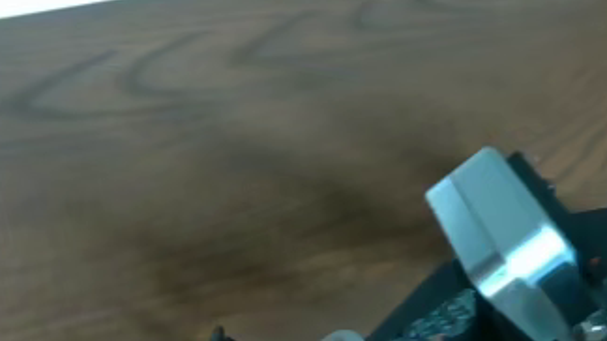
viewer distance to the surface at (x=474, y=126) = 592 mm
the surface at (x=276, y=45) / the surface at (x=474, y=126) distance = 213 mm
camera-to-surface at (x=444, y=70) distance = 625 mm
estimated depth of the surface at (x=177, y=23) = 605 mm
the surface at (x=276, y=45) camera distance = 610 mm
